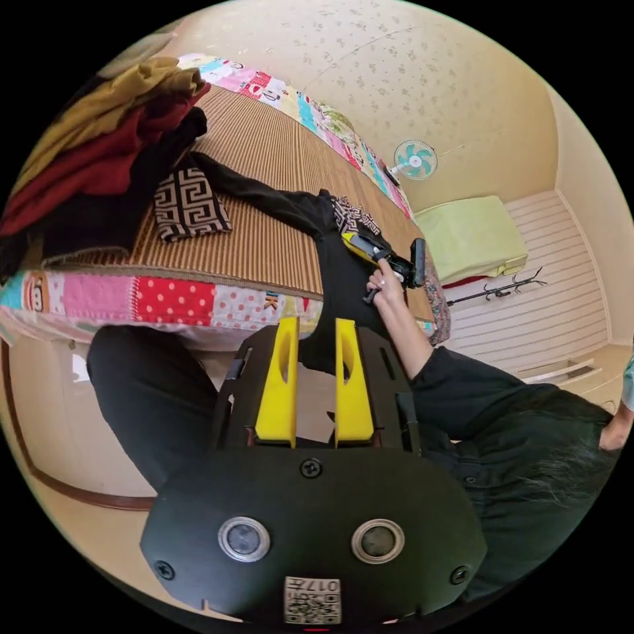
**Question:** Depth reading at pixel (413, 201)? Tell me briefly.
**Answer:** Pixel (413, 201) lies at roughly 1.93 metres from the camera.

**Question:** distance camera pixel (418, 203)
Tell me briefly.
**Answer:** The range from the camera to pixel (418, 203) is 1.96 metres.

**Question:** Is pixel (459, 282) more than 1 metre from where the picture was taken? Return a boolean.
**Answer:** true

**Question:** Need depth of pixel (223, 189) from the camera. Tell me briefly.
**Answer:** Measured from the camera, pixel (223, 189) is 0.28 metres away.

